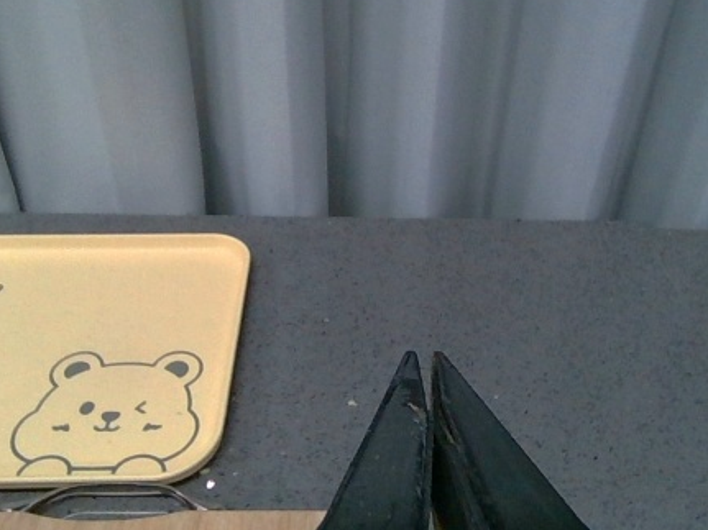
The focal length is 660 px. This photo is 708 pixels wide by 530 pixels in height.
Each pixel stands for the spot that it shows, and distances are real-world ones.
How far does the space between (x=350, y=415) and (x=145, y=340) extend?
15.4cm

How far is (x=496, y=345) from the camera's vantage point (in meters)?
0.454

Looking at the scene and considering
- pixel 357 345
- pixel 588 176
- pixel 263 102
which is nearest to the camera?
pixel 357 345

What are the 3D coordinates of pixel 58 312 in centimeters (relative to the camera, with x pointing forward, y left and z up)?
(47.5, 21.4, -3.4)

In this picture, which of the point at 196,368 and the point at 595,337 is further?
the point at 595,337

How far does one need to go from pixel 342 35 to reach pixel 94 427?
13.72 inches

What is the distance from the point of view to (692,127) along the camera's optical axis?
22.00 inches

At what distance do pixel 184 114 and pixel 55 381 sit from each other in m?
0.235

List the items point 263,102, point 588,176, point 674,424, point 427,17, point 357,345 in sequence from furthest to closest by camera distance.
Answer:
1. point 588,176
2. point 263,102
3. point 427,17
4. point 357,345
5. point 674,424

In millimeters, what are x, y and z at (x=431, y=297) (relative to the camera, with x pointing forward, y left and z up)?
(496, -58, -24)

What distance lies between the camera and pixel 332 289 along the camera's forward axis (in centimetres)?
50.3

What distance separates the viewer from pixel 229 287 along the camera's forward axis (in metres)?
0.499

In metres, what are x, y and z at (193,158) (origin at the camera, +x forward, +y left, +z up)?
(0.562, 0.139, 0.093)

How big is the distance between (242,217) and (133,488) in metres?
0.288

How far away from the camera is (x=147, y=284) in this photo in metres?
0.503

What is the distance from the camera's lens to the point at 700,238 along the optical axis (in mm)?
568

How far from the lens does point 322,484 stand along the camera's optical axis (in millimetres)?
363

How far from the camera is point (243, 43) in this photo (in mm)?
502

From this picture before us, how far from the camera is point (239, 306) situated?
473 mm

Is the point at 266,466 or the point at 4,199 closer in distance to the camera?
the point at 266,466

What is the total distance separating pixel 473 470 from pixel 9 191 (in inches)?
23.70

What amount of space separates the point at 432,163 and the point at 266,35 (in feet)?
0.578

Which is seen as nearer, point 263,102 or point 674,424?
point 674,424
